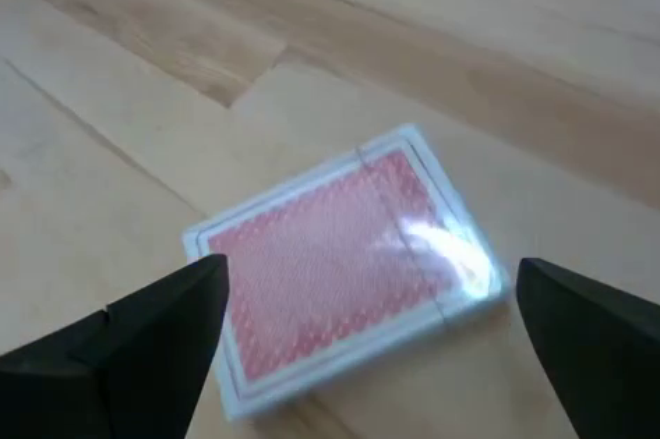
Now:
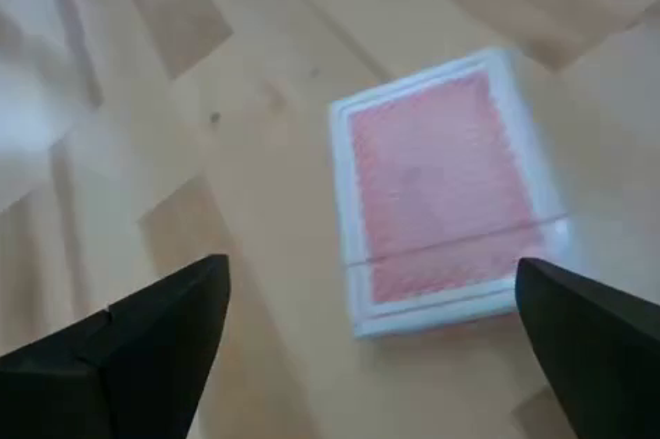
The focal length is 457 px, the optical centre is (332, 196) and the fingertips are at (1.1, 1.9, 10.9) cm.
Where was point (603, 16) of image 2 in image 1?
[256, 58]
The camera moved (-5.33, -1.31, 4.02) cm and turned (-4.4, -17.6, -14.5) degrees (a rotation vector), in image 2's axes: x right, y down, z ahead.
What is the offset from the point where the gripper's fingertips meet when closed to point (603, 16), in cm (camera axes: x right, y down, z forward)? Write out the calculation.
Same point in image 1: (256, 58)
Lens distortion: small
Corrected for the turn = (256, 58) rotated by (4.4, 17.6, 14.5) degrees = (439, 20)
Shift in x = 439 − 603 = -164 px
Pixels from centre = 439 − 332 = 107 px
Depth = (focal length × move right − pixels from centre × move ahead) ÷ shift = (457 × (-5.33) − 107 × 4.02) ÷ (-164) = (-2435.81 − 430.14) ÷ (-164) = -2865.95 ÷ (-164) = 17.5 cm
Right of the camera ≈ 10.5 cm
Down from the camera ≈ -7.0 cm
From the fingertips = (right, down, depth) − fingertips = (10.5, -7.0, 17.5) − (1.1, 1.9, 10.9) = (9.4, -8.9, 6.6) cm
Between the fingers? no
